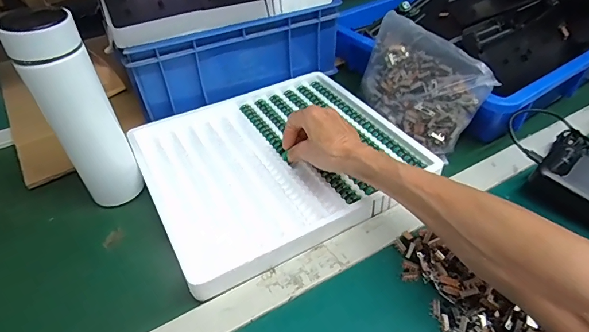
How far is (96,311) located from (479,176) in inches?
18.32

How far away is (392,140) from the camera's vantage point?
512mm

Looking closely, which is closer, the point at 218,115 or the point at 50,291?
the point at 50,291

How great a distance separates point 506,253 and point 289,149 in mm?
278

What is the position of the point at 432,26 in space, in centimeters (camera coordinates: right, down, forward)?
(22.4, -22.7, 62.7)

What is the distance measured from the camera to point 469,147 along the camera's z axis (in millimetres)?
524

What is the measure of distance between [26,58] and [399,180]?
0.358m

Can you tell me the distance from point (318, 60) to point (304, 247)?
36.1 centimetres

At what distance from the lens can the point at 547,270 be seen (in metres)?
0.245

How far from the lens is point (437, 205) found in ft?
1.025

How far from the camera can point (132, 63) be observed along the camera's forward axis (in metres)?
0.510

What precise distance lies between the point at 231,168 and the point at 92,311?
8.50 inches

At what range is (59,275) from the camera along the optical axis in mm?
415

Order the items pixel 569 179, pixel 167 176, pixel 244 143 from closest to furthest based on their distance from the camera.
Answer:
pixel 569 179 → pixel 167 176 → pixel 244 143

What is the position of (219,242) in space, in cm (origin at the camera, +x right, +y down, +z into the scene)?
(-7.8, 7.9, 39.8)

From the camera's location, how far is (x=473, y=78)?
0.467m

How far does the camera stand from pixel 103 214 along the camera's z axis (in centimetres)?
46.5

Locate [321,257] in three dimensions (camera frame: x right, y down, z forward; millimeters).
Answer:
(28, 94, 399)

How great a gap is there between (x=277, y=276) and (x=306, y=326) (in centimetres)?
5.7

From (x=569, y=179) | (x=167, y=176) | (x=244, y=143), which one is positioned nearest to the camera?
(x=569, y=179)

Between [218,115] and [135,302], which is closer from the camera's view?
[135,302]

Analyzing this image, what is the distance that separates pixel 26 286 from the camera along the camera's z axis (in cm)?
40.7
